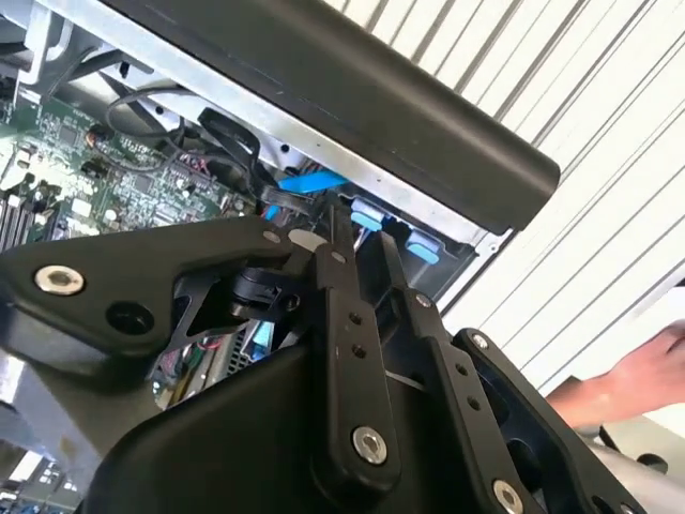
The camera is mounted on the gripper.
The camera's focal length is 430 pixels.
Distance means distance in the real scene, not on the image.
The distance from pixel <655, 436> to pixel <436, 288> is 1017 mm.
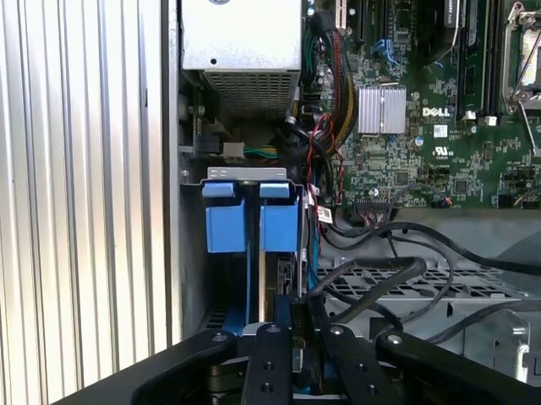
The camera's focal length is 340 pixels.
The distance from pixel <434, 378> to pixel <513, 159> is 319 mm.
